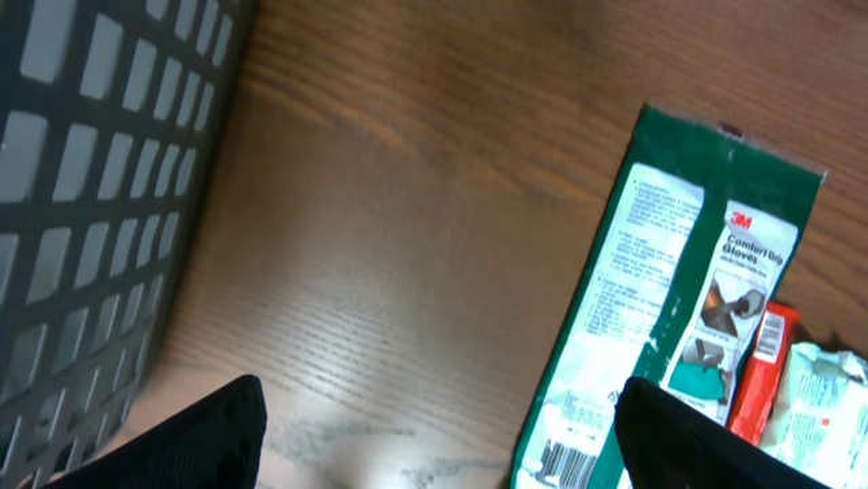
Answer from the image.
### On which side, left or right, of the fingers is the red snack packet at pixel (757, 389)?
Pretty sure it's right.

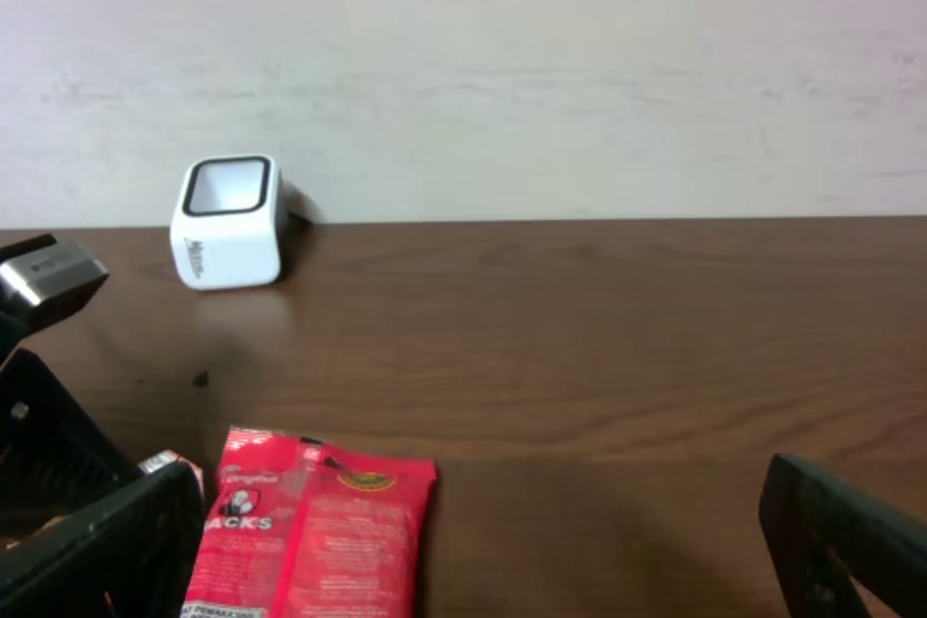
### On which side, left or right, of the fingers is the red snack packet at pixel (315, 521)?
Pretty sure it's left.

